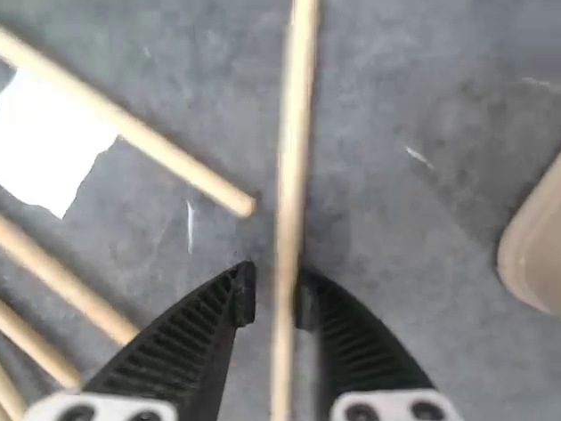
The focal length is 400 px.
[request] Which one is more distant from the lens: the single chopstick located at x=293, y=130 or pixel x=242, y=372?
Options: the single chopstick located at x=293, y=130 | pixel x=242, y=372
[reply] pixel x=242, y=372
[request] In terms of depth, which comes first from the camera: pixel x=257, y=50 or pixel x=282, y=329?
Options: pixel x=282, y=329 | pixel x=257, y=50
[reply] pixel x=257, y=50
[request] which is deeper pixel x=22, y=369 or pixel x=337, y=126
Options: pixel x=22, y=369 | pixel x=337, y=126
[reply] pixel x=22, y=369
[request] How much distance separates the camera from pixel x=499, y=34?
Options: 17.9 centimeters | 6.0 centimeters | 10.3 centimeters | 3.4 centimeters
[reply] 10.3 centimeters
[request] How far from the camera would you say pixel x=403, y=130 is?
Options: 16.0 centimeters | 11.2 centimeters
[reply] 11.2 centimeters
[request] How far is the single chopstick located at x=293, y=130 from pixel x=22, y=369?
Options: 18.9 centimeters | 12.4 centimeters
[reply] 12.4 centimeters
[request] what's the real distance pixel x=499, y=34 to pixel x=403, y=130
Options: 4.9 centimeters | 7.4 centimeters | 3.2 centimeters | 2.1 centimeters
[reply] 3.2 centimeters
